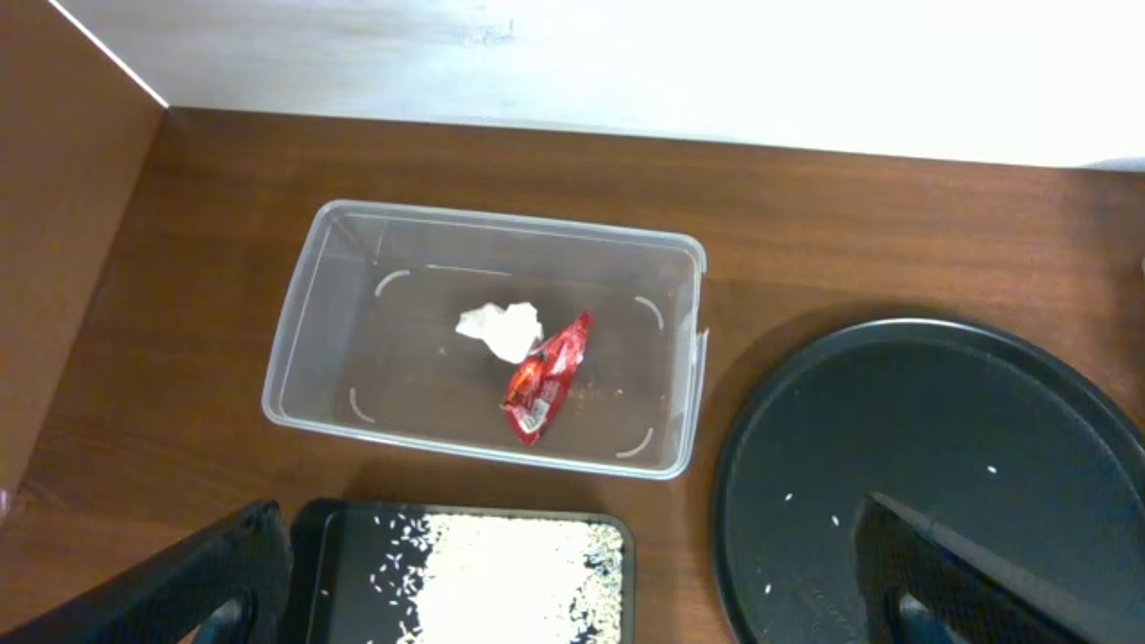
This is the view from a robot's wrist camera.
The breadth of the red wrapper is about 0.046m.
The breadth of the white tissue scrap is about 0.058m.
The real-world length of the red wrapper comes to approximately 0.113m.
